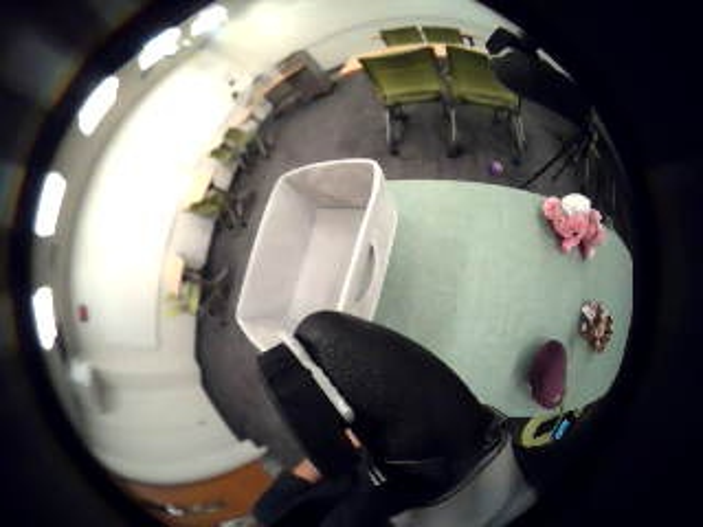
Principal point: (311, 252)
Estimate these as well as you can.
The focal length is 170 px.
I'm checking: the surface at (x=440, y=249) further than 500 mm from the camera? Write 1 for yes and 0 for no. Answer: 0
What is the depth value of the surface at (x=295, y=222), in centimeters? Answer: About 44.4 cm
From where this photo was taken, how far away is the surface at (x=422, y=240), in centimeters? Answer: About 31.7 cm
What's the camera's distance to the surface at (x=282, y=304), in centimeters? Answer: About 44.0 cm
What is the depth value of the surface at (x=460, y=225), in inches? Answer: About 10.9 in
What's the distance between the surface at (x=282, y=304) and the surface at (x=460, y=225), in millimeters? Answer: About 459 mm
